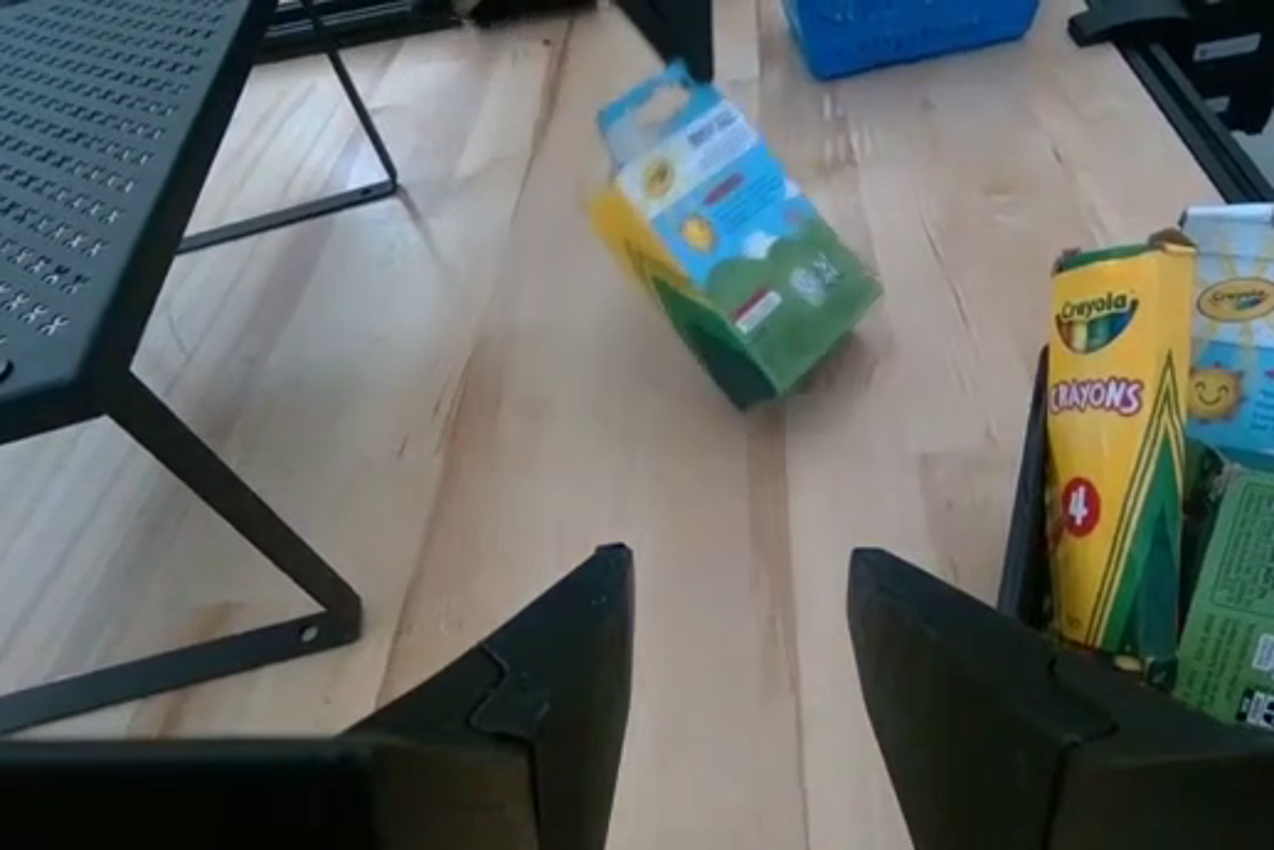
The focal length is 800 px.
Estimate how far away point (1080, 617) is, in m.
0.20
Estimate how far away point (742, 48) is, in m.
0.51
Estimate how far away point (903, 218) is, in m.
0.37
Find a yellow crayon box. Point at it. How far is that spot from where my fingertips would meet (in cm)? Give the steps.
Where the fingertips would meet: at (748, 590), depth ≈ 11.0 cm
Yellow crayon box: at (1119, 287), depth ≈ 19.0 cm
Forward = object depth - fingertip depth = 19.0 - 11.0 = 8.0 cm
Right of the fingertips ≈ 9.7 cm
Down from the fingertips ≈ -5.8 cm
Straight-line distance = sqrt(forward^2 + right^2 + down^2) = sqrt(8.0^2 + 9.7^2 + (-5.8)^2) = 13.8 cm
